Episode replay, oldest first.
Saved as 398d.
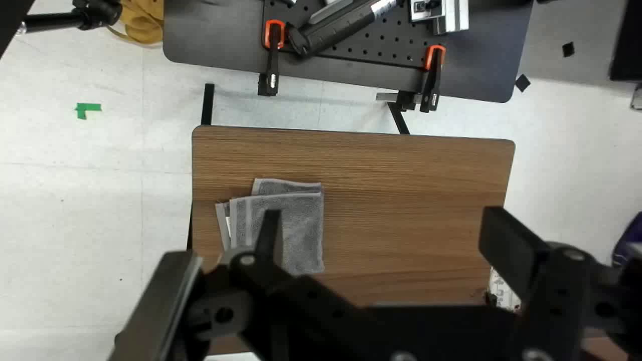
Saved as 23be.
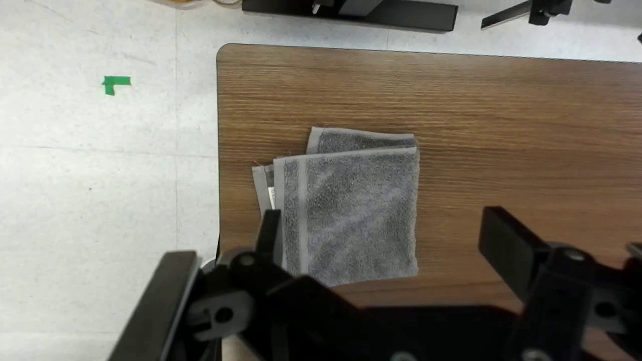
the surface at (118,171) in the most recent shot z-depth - 1.100 m
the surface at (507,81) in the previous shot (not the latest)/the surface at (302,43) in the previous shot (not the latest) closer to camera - the surface at (302,43) in the previous shot (not the latest)
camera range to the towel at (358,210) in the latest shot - 0.415 m
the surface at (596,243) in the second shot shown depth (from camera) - 0.480 m
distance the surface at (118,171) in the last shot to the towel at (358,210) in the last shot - 0.947 m
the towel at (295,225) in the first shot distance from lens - 0.653 m
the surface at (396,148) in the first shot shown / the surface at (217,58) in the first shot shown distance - 0.347 m
